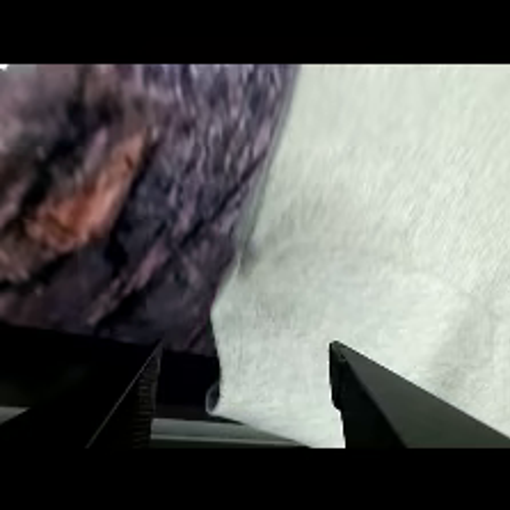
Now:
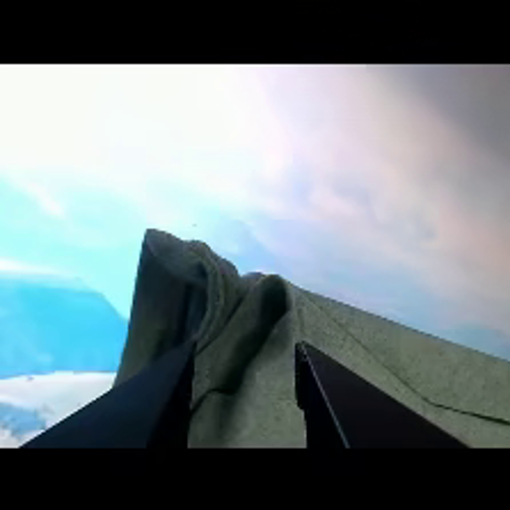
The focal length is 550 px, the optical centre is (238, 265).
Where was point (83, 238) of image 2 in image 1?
out of view
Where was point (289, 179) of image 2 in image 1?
out of view
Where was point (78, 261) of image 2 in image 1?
out of view
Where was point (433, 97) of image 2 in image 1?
out of view
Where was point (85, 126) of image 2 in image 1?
out of view
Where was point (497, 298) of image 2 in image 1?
out of view
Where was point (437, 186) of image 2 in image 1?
out of view
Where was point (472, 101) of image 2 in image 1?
out of view
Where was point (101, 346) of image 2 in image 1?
out of view
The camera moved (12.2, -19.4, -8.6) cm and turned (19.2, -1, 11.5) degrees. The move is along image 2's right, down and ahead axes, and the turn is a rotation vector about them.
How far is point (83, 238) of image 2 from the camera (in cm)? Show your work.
In image 1: out of view, so can't triangulate
Estimated depth ≈ 29.0 cm
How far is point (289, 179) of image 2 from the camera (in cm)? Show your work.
In image 1: out of view, so can't triangulate
Estimated depth ≈ 34.4 cm
